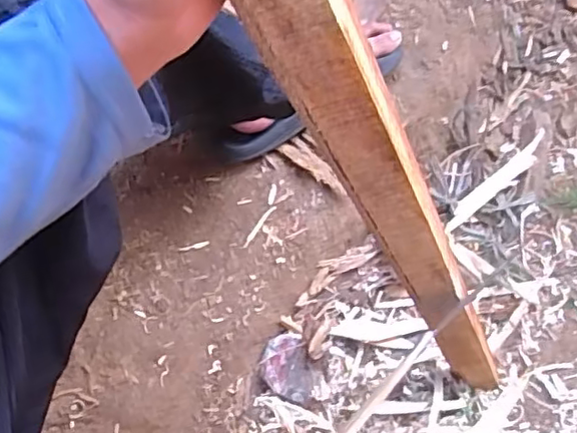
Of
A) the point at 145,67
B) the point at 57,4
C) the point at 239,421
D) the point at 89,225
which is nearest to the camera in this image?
the point at 57,4

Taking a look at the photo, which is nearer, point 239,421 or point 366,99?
point 366,99

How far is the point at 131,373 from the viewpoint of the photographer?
66.1cm

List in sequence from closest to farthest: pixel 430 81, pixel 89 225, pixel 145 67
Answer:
1. pixel 145 67
2. pixel 89 225
3. pixel 430 81

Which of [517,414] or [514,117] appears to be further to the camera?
[514,117]

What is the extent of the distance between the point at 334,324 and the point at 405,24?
42.2 cm

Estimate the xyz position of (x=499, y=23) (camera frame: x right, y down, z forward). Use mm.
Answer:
(309, -281, 917)

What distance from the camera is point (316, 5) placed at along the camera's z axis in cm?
28.3

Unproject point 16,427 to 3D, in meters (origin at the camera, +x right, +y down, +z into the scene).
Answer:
(-0.188, 0.146, 0.422)

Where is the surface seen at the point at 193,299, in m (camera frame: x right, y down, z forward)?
(-0.107, 0.094, 0.700)

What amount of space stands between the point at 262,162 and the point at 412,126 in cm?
19.3

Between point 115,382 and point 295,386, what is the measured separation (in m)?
0.20

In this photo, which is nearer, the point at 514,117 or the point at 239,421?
the point at 239,421

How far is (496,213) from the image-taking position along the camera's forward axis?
0.81 metres

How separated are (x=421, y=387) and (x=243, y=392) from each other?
0.22m

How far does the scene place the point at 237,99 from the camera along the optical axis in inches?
23.58

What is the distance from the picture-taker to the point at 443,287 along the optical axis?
518mm

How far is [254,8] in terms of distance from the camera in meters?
0.29

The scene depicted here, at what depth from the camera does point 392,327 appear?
0.76 m

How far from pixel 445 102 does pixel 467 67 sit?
79 millimetres

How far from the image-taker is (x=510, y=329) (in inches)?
30.35

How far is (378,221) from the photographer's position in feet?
1.42

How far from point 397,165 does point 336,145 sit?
4.3 centimetres
